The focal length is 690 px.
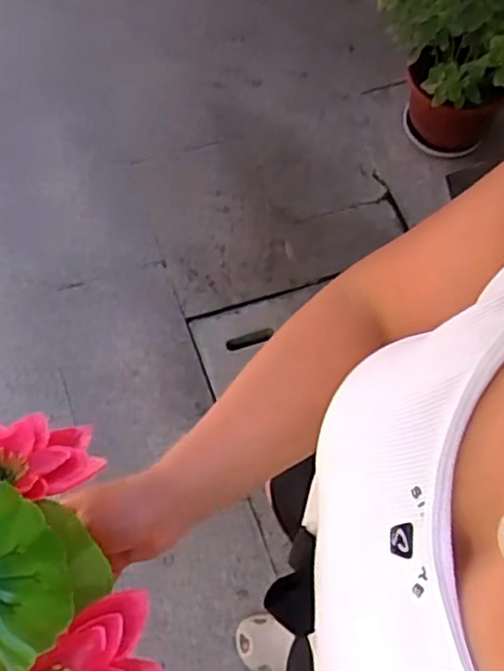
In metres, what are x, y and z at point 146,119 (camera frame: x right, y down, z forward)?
(-0.270, -0.551, 1.777)

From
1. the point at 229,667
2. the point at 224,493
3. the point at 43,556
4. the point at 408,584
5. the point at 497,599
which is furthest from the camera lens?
the point at 229,667

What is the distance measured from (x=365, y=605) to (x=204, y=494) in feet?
0.58

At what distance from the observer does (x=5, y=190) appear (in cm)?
173.0

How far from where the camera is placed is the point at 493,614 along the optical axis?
0.873ft

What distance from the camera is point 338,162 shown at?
1863 millimetres

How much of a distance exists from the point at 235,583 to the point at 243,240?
2.689ft

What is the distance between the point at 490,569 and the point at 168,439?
1.27 m

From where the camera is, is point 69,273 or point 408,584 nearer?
point 408,584

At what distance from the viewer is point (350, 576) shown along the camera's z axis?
1.182 ft

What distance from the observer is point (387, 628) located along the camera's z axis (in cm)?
32.8

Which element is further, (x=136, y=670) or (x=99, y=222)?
(x=99, y=222)

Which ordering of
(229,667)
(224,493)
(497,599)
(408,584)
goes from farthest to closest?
(229,667) > (224,493) > (408,584) > (497,599)

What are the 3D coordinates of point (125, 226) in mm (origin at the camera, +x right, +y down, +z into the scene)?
(-313, -269, 1711)

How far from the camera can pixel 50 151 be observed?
5.750 ft

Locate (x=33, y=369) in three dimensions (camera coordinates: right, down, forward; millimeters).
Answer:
(-496, 77, 1558)

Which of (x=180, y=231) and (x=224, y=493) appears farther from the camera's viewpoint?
(x=180, y=231)

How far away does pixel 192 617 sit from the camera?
1.33 metres

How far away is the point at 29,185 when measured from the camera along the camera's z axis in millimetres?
1714

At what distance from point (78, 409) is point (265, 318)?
0.48m

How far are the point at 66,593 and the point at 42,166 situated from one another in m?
1.55

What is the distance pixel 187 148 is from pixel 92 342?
599 millimetres

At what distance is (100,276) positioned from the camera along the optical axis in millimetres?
1673
